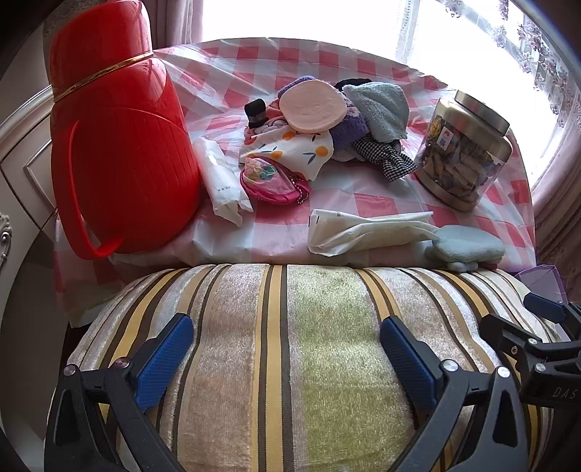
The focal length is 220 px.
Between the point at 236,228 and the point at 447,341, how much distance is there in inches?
7.69

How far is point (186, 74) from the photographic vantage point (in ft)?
1.049

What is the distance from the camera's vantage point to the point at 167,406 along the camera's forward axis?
6.9 cm

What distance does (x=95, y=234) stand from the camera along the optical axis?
0.493ft

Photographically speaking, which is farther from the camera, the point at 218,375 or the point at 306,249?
the point at 306,249

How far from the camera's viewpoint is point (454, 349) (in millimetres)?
92

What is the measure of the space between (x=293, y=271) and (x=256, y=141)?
0.636 ft

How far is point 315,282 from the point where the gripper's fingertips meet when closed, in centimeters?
2.5

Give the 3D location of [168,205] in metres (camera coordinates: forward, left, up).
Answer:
(0.168, 0.099, 0.037)

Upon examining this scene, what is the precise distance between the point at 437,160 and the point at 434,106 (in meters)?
0.369

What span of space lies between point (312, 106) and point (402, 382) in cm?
28.5

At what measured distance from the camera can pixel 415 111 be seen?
44.2 cm

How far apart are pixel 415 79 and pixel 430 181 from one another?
0.477 meters

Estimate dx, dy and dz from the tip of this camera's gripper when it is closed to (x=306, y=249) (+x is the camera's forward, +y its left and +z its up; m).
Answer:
(0.077, -0.019, 0.036)

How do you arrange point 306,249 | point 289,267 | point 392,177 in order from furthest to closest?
point 392,177 > point 306,249 > point 289,267

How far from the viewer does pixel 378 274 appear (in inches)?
6.36

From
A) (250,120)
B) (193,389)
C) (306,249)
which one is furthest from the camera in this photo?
(250,120)

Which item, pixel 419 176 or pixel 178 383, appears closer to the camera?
pixel 178 383

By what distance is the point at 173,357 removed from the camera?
84 mm

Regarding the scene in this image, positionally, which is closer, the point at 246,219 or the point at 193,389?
the point at 193,389

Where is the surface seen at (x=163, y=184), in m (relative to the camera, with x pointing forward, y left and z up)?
(0.154, 0.097, 0.052)

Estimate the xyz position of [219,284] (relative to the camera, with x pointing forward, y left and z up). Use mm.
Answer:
(136, 42, -22)

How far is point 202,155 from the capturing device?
21.8 centimetres

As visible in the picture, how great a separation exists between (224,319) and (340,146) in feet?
0.794

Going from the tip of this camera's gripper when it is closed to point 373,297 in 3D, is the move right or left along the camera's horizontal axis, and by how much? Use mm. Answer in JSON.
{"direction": "right", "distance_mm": 53}

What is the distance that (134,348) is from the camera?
0.303ft

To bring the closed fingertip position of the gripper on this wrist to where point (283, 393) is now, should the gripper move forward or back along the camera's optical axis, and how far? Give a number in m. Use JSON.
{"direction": "back", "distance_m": 0.051}
